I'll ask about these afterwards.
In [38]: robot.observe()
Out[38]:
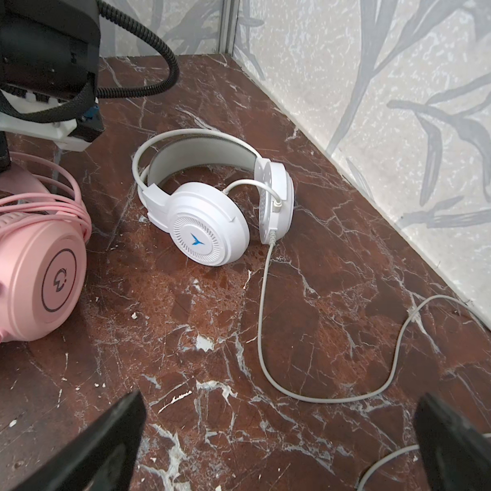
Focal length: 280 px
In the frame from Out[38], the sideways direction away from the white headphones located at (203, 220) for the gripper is right.
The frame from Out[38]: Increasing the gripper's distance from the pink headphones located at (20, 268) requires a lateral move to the right.
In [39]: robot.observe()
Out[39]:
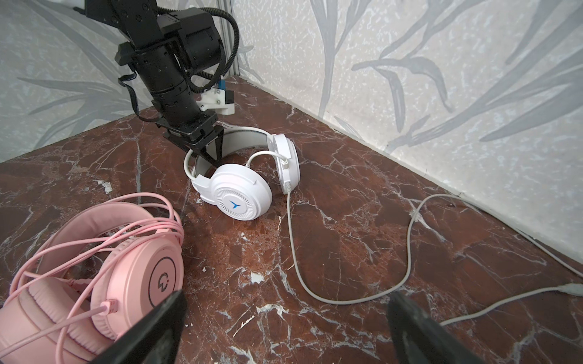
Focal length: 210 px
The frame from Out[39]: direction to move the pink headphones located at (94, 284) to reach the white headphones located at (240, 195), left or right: right
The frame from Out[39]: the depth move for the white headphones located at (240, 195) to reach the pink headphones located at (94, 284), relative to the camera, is closer
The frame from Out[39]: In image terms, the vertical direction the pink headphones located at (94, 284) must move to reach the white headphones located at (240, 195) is up.
